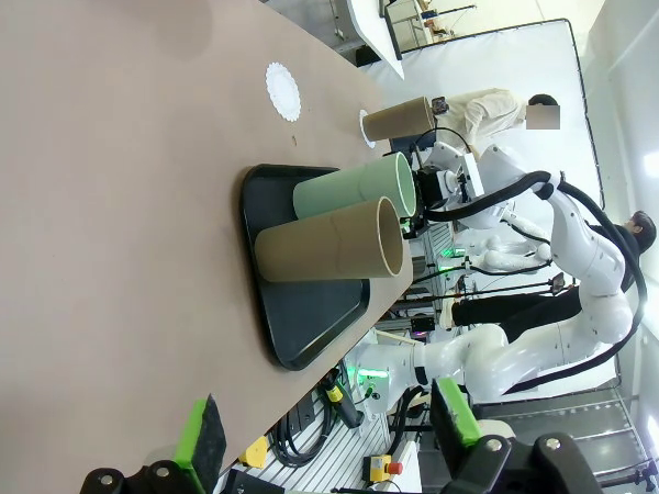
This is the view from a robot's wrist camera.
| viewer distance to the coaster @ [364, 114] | 0.942 metres. |
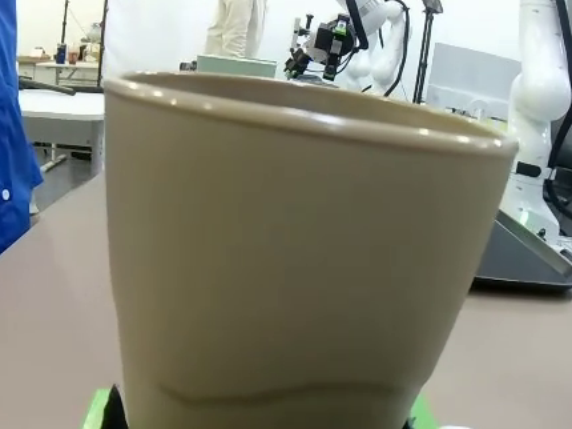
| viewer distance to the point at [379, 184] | 0.064 metres. |
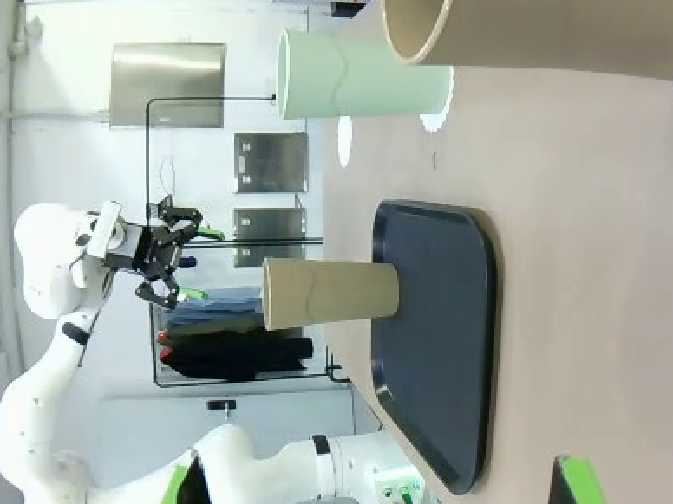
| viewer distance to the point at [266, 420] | 4.488 metres. |
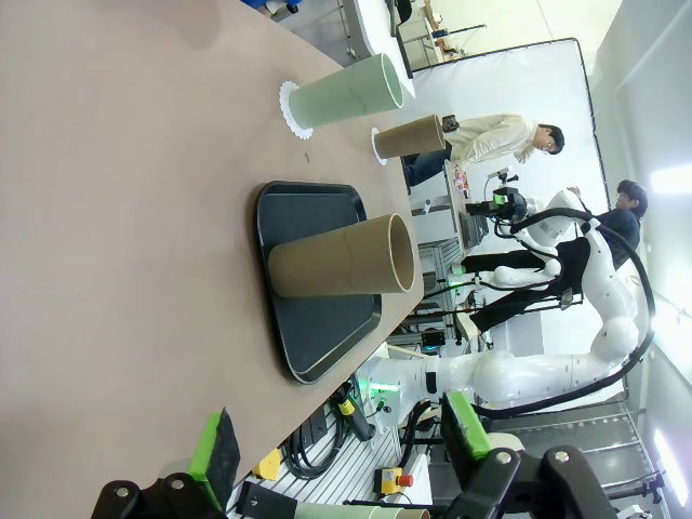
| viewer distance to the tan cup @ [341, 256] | 0.407 metres. |
